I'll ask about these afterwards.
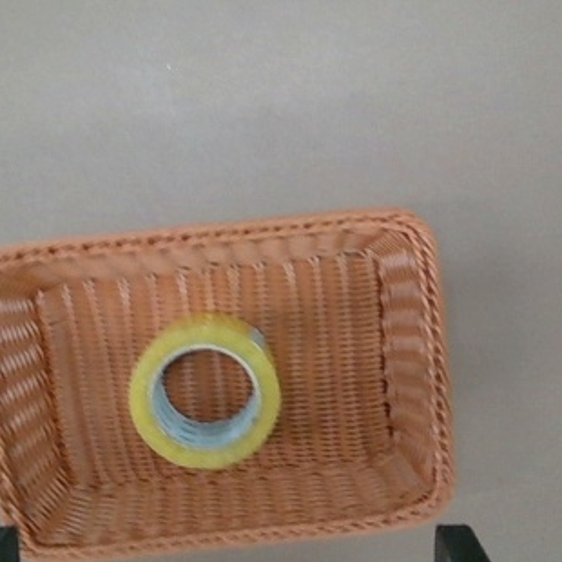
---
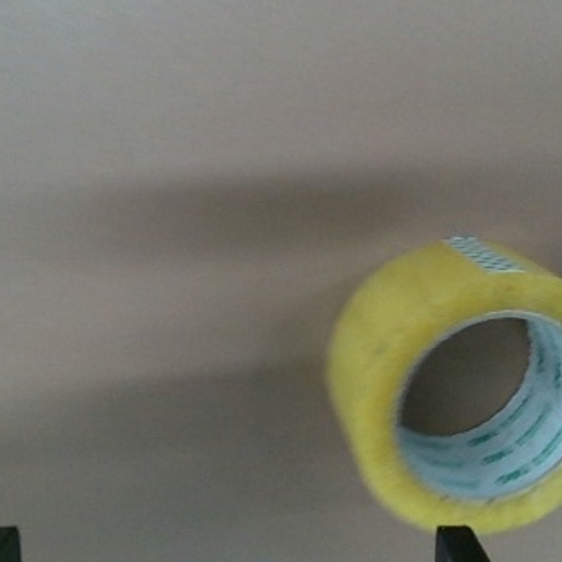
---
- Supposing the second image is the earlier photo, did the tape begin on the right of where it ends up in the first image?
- yes
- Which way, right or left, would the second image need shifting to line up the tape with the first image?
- left
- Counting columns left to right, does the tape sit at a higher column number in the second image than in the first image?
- yes
